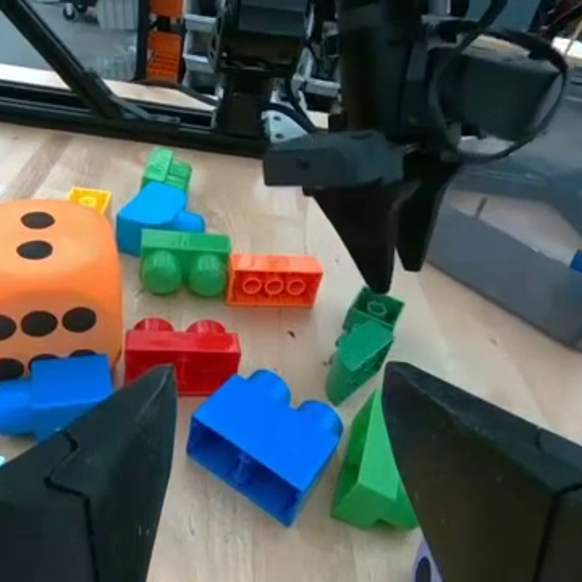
> If the orange block near [36, 264] were knocked straight sideways toward the farther of the photo's left and right edges, which edge would it head for, left or right?
right
> Quick one: tapping the orange block near [36, 264] to move it nearer the blue block near [262, 443]. left or right side, as seen in the image?
left
